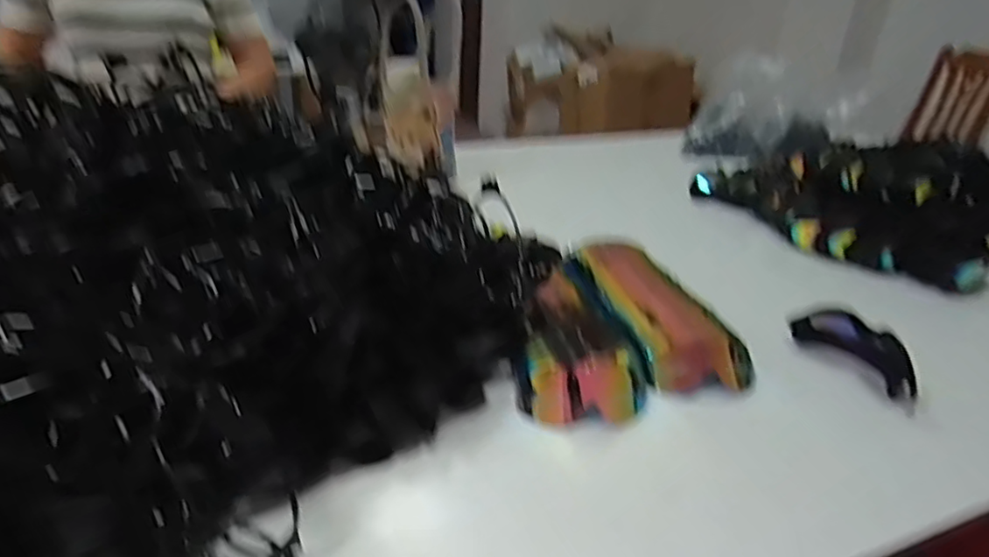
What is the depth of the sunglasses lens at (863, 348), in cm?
66.6
